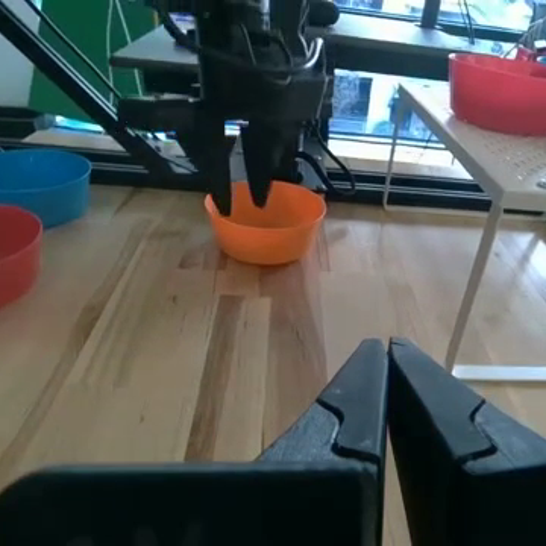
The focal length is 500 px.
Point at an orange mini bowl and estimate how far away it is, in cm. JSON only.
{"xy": [264, 235], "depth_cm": 44.7}
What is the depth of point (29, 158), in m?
0.527
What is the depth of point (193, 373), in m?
0.345
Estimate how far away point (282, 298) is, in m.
0.436
